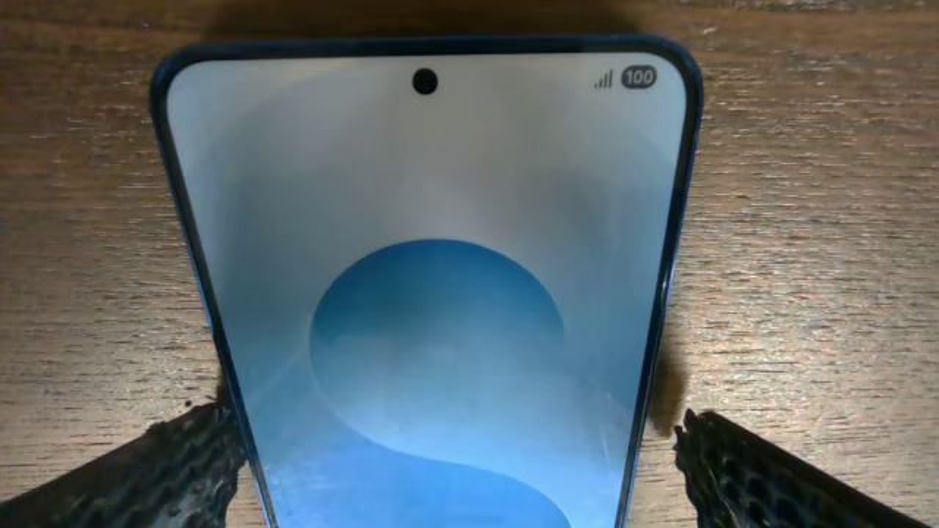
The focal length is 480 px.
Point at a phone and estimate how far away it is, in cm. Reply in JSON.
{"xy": [429, 184], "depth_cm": 6.9}
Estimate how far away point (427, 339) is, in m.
0.080
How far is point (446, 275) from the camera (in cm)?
7.5
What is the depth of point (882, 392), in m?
0.101
